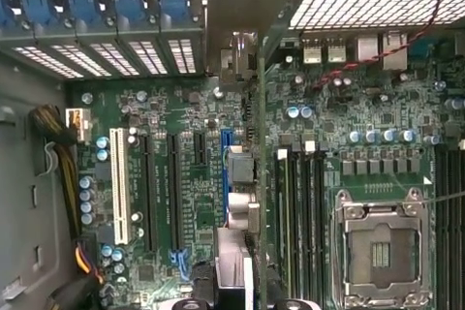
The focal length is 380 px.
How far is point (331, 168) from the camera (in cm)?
29.2
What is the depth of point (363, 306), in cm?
29.2
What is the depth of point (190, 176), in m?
0.29
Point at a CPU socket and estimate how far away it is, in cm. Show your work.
Position in the image: (384, 234)
Opposite edges: (379, 202), (382, 308)
Size in pixels = sqrt((382 - 379)^2 + (308 - 202)^2) = 106 px
Physical size: about 8.2 cm
Depth = focal length * physical size / size in pixels = 380 * 8.2 / 106 = 29.4 cm
